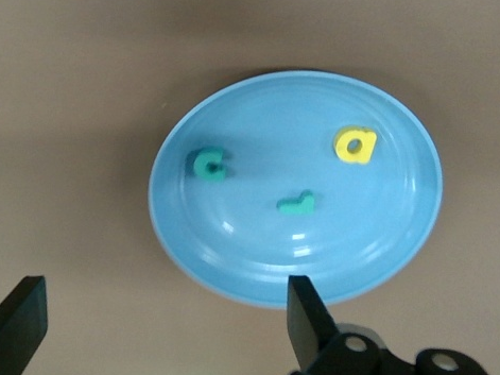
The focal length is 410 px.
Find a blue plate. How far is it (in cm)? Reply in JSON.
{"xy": [256, 201], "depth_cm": 30.9}
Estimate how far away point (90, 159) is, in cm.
30.9
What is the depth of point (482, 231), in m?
0.31
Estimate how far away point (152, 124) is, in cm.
29.2
